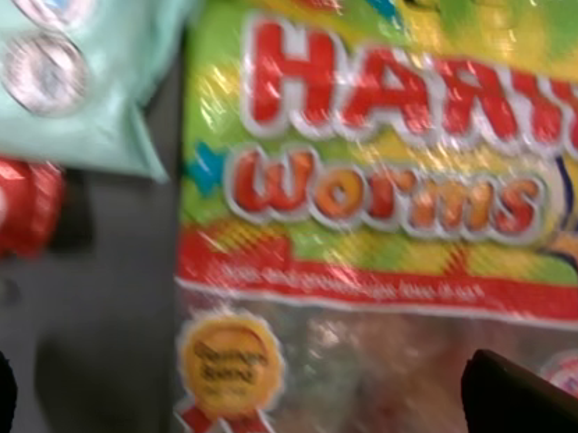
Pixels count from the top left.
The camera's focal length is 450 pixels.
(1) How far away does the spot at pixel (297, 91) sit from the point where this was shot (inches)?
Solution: The camera is 4.2 inches from the spot at pixel (297, 91).
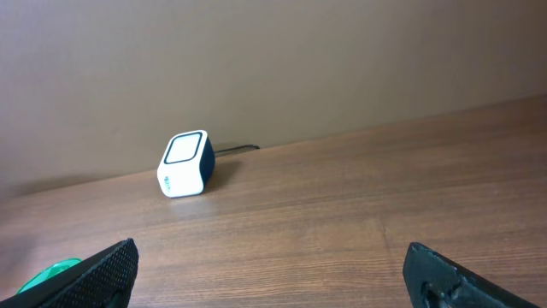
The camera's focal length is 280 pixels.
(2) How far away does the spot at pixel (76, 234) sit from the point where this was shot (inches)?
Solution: The camera is 19.9 inches from the spot at pixel (76, 234).
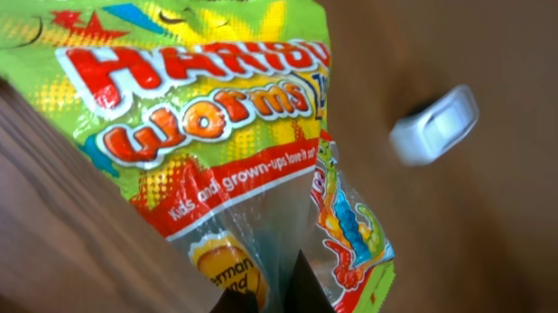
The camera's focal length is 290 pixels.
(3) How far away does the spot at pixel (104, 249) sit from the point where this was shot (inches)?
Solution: The camera is 14.0 inches from the spot at pixel (104, 249).
